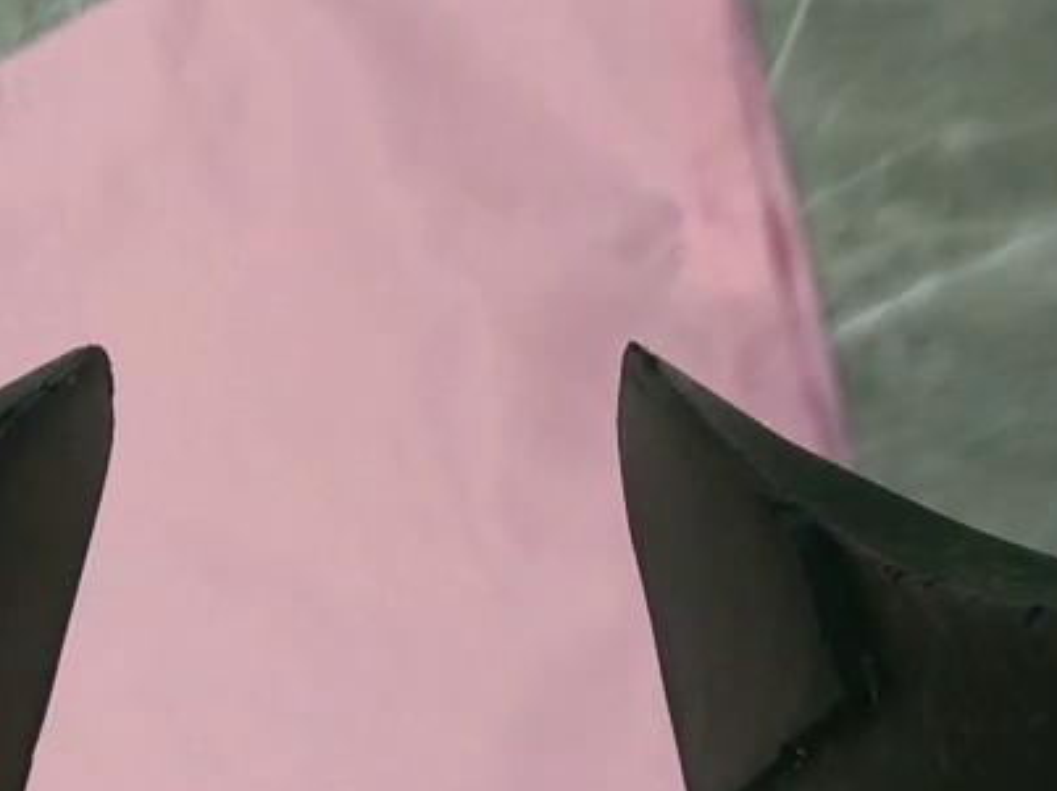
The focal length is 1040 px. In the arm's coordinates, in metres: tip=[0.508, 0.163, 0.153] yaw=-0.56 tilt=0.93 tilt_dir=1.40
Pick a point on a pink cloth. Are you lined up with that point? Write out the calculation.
Pink cloth: pixel (366, 182)
Going straight down, the gripper lands at: (614, 297)
Gap right in the image ≈ -0.071 m
Gap up in the image ≈ 0.030 m
Image right, in the arm's axes = (cos(yaw), sin(yaw)) = (cos(-0.56), sin(-0.56)) = (0.847, -0.531)
Image up, in the arm's axes = (-sin(yaw), cos(yaw)) = (0.531, 0.847)
Move = gap right × image right + gap up × image up = -0.071 × (0.847, -0.531) + 0.030 × (0.531, 0.847) = (-0.044, 0.063) m
Target = tip + move = (0.508, 0.163) + (-0.044, 0.063) = (0.464, 0.226) m
Distance to move = √((-0.044)² + 0.063²) = 0.077 m
Lined up (within 0.02 m)? 0.077 ≥ 0.02, so no
